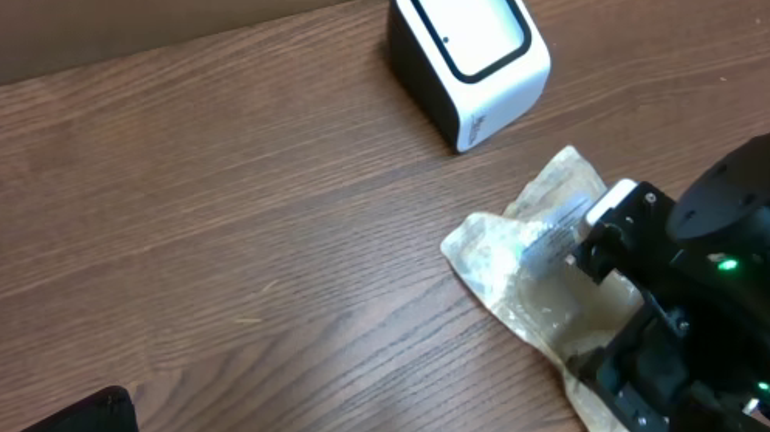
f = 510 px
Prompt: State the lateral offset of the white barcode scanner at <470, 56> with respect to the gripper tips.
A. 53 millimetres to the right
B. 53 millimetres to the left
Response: A

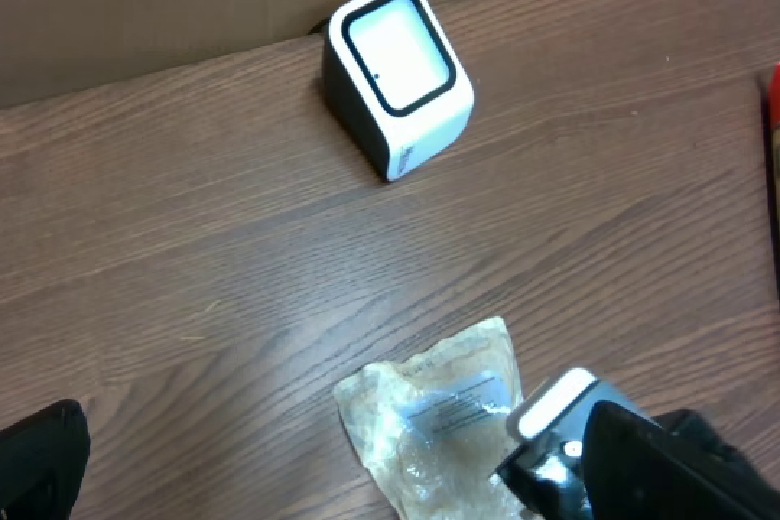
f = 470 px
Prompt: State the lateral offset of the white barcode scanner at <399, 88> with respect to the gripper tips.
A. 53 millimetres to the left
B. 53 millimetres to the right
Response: B

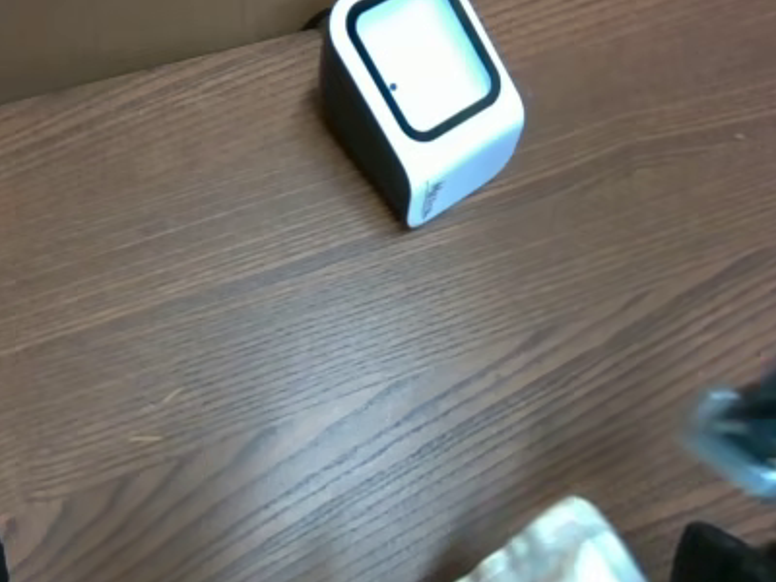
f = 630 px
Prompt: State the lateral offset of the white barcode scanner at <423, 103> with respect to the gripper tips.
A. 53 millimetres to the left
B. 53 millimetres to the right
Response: B

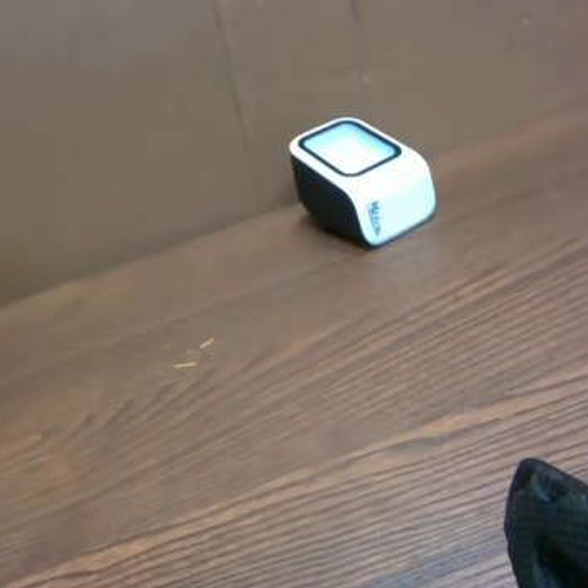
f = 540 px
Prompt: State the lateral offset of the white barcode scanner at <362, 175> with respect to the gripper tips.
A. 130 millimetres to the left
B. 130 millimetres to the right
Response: B

